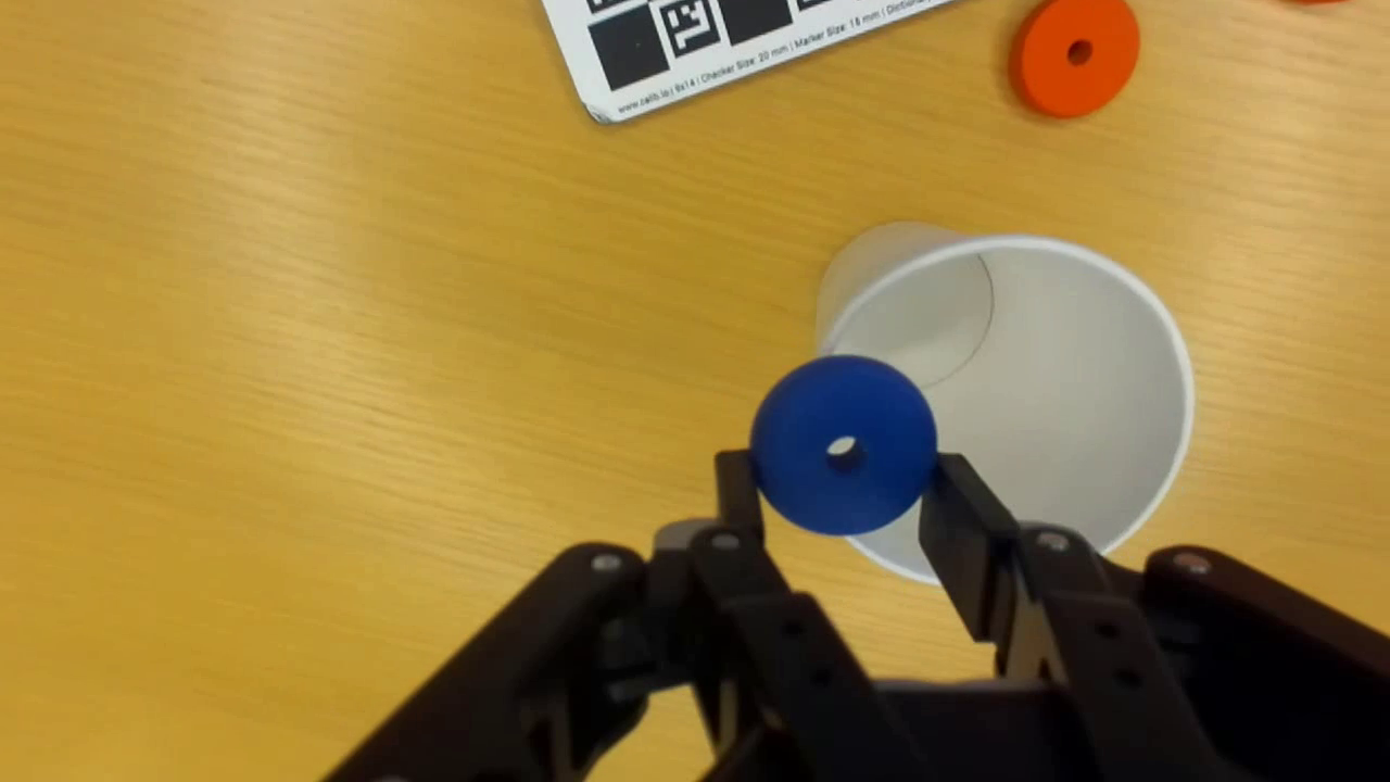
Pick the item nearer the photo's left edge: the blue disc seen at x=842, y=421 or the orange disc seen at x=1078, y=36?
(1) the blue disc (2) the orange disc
1
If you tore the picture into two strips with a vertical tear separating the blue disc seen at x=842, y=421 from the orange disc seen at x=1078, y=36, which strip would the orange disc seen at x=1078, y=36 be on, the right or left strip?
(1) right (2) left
1
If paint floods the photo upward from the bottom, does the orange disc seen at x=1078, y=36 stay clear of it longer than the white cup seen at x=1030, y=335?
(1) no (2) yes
2
